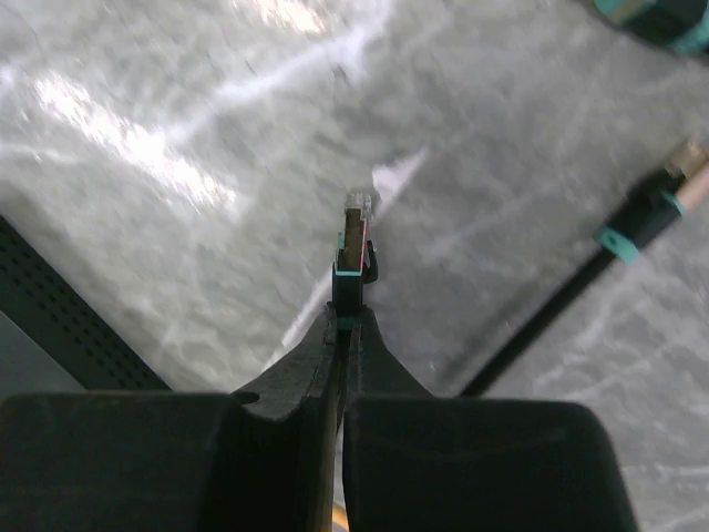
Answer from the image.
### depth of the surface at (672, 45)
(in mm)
115 millimetres

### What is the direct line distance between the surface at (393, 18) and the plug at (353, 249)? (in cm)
6.5 centimetres

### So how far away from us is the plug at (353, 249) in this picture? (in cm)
13.3 centimetres

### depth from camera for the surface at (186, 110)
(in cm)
12.4 centimetres

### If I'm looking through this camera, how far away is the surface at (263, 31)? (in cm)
11.6 centimetres

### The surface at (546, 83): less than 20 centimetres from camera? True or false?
True

